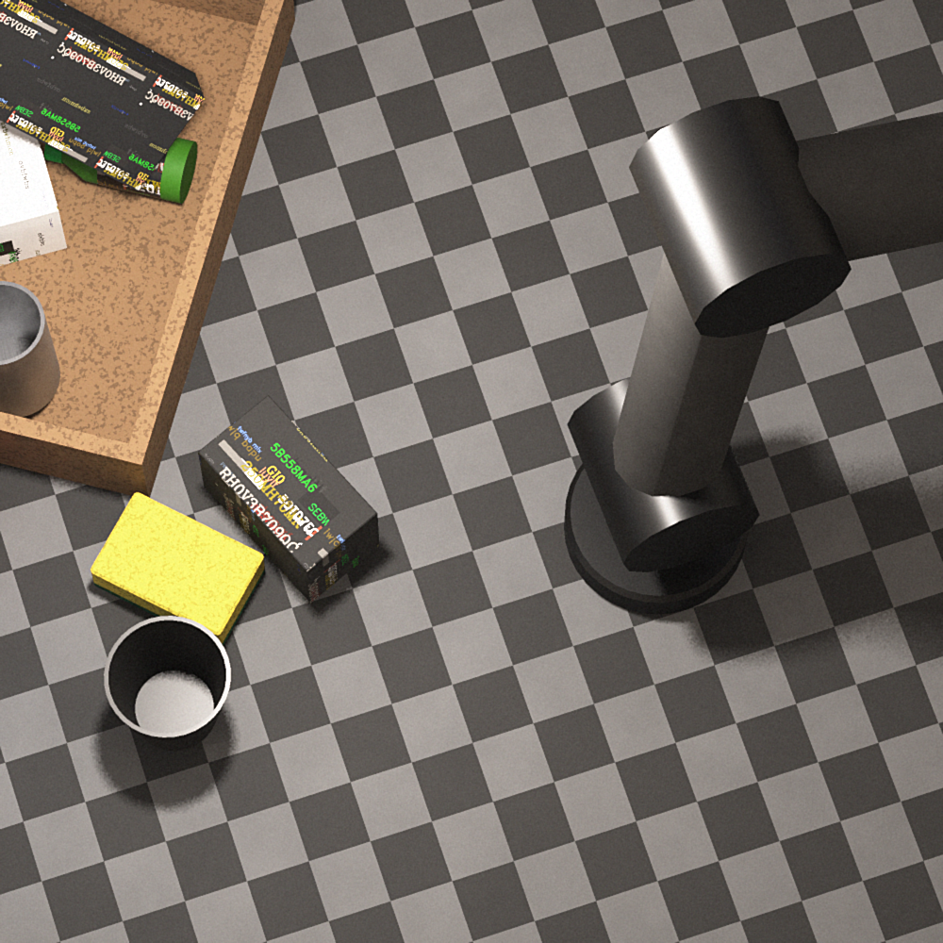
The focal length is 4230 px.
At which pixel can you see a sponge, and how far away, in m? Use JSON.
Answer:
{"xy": [177, 567], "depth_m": 3.033}

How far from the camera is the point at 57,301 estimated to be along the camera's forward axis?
3.13 metres

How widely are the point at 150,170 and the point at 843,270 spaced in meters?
0.71

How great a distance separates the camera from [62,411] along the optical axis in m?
3.10

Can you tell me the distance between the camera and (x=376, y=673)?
3.04 m

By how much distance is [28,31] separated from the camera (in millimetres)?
3000

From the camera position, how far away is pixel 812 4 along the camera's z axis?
3222 mm

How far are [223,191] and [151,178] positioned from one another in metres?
0.07

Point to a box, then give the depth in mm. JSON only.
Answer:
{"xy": [289, 498], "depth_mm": 3007}

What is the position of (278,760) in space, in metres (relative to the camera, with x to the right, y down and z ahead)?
(-0.138, 0.206, 3.018)

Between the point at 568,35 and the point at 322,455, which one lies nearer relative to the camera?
the point at 322,455

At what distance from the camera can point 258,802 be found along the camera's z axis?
3.01 metres

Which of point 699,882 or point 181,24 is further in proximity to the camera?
point 181,24

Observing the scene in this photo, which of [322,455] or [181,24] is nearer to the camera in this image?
[322,455]

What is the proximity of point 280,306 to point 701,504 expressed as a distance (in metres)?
0.41

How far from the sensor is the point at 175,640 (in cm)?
299.6

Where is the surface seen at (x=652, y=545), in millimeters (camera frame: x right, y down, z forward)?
(125, 51, 2921)

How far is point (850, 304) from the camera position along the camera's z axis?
10.295 feet

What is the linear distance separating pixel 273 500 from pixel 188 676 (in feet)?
0.47
